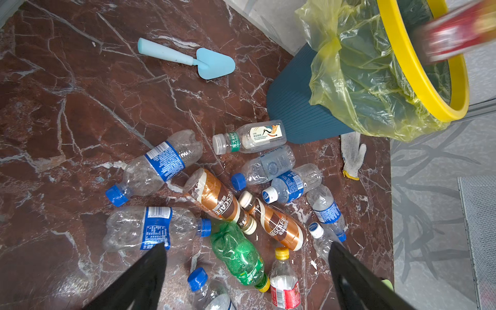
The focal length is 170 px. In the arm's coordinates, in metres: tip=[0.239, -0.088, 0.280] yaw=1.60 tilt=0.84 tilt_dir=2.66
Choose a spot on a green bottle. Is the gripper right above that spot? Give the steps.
Green bottle: at (233, 248)
Going straight down, the gripper lands at: (177, 218)
Gap right in the picture ≈ 0.093 m
Gap up in the picture ≈ -0.049 m
Picture right, in the arm's axes = (cos(yaw), sin(yaw)) = (cos(1.60), sin(1.60)) = (-0.029, 1.000)
Picture up, in the arm's axes = (-sin(yaw), cos(yaw)) = (-1.000, -0.029)
Move = gap right × picture right + gap up × picture up = 0.093 × (-0.029, 1.000) + (-0.049) × (-1.000, -0.029) = (0.046, 0.094) m
Target = tip + move = (0.239, -0.088) + (0.046, 0.094) = (0.285, 0.006) m
Distance to move = √(0.046² + 0.094²) = 0.105 m
Lined up (within 0.02 m)? 0.105 ≥ 0.02, so no
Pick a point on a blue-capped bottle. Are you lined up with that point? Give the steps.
Blue-capped bottle: at (152, 169)
Going straight down, the gripper lands at: (177, 218)
Gap right in the picture ≈ -0.047 m
Gap up in the picture ≈ 0.072 m
Picture right, in the arm's axes = (cos(yaw), sin(yaw)) = (cos(1.60), sin(1.60)) = (-0.029, 1.000)
Picture up, in the arm's axes = (-sin(yaw), cos(yaw)) = (-1.000, -0.029)
Move = gap right × picture right + gap up × picture up = -0.047 × (-0.029, 1.000) + 0.072 × (-1.000, -0.029) = (-0.071, -0.049) m
Target = tip + move = (0.239, -0.088) + (-0.071, -0.049) = (0.168, -0.137) m
Distance to move = √((-0.071)² + (-0.049)²) = 0.086 m
Lined up (within 0.02 m)? 0.086 ≥ 0.02, so no
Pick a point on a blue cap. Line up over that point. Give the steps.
Blue cap: at (197, 279)
Going straight down, the gripper lands at: (177, 218)
Gap right in the picture ≈ 0.036 m
Gap up in the picture ≈ -0.090 m
Picture right, in the arm's axes = (cos(yaw), sin(yaw)) = (cos(1.60), sin(1.60)) = (-0.029, 1.000)
Picture up, in the arm's axes = (-sin(yaw), cos(yaw)) = (-1.000, -0.029)
Move = gap right × picture right + gap up × picture up = 0.036 × (-0.029, 1.000) + (-0.090) × (-1.000, -0.029) = (0.089, 0.039) m
Target = tip + move = (0.239, -0.088) + (0.089, 0.039) = (0.328, -0.049) m
Distance to move = √(0.089² + 0.039²) = 0.097 m
Lined up already (within 0.02 m)? 0.097 ≥ 0.02, so no
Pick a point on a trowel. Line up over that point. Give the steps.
Trowel: at (216, 65)
Going straight down, the gripper lands at: (177, 218)
Gap right in the picture ≈ 0.058 m
Gap up in the picture ≈ 0.315 m
Picture right, in the arm's axes = (cos(yaw), sin(yaw)) = (cos(1.60), sin(1.60)) = (-0.029, 1.000)
Picture up, in the arm's axes = (-sin(yaw), cos(yaw)) = (-1.000, -0.029)
Move = gap right × picture right + gap up × picture up = 0.058 × (-0.029, 1.000) + 0.315 × (-1.000, -0.029) = (-0.317, 0.049) m
Target = tip + move = (0.239, -0.088) + (-0.317, 0.049) = (-0.078, -0.039) m
Distance to move = √((-0.317)² + 0.049²) = 0.321 m
Lined up already (within 0.02 m)? 0.321 ≥ 0.02, so no
